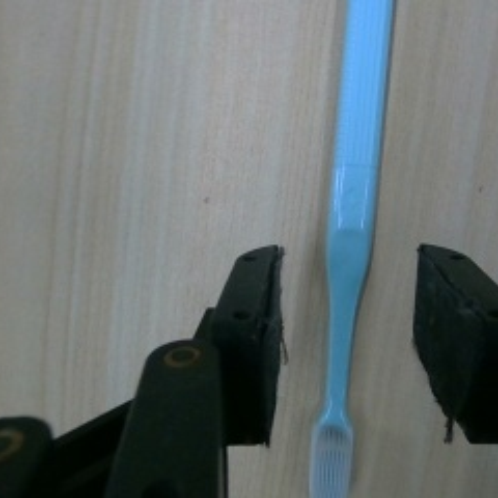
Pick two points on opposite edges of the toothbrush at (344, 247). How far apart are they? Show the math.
Real size ≈ 1.3 cm
Endpoints: (325, 246), (371, 250)
Size in the image = √((371 - 325)² + (250 - 246)²) = 46 px
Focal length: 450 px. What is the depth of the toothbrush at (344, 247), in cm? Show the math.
Distance = focal length · real size / size in the image = 450 · 1.3 / 46 = 12.7 cm
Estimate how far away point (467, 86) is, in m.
0.127
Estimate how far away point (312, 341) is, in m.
0.137
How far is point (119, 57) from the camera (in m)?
0.132
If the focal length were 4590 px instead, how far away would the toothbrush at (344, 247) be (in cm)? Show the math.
Distance = focal length · real size / size in the image = 4590 · 1.3 / 46 = 129.7 cm
